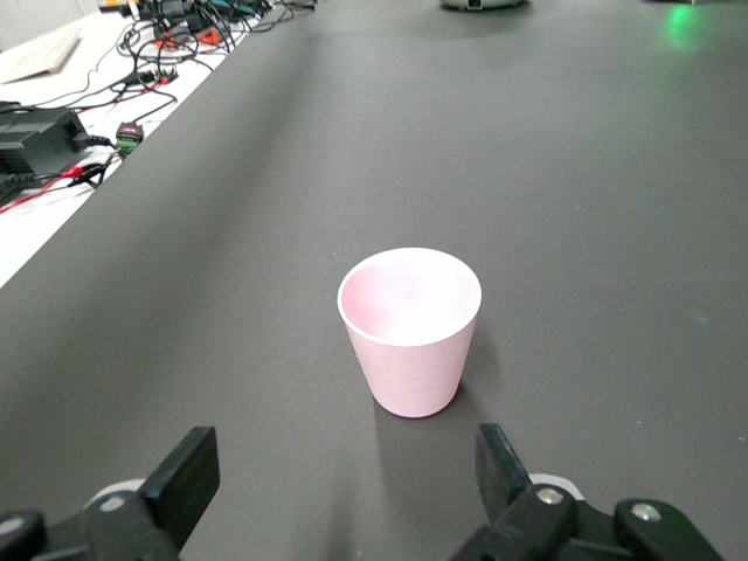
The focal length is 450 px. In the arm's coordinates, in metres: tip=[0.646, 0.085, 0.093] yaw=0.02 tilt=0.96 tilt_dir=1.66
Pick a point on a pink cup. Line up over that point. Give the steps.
Pink cup: at (409, 300)
Spot straight below the gripper: (378, 551)
Offset right in the picture ≈ 0.026 m
Offset up in the picture ≈ 0.124 m
Picture right, in the arm's axes = (cos(yaw), sin(yaw)) = (cos(0.02), sin(0.02)) = (1.000, 0.020)
Picture up, in the arm's axes = (-sin(yaw), cos(yaw)) = (-0.020, 1.000)
Move = offset right · picture right + offset up · picture up = 0.026 · (1.000, 0.020) + 0.124 · (-0.020, 1.000) = (0.024, 0.125) m
Goal = tip + move = (0.646, 0.085) + (0.024, 0.125) = (0.670, 0.210) m
Length of the move = √(0.024² + 0.125²) = 0.127 m
Lined up before the move (within 0.02 m)? 0.127 ≥ 0.02, so no
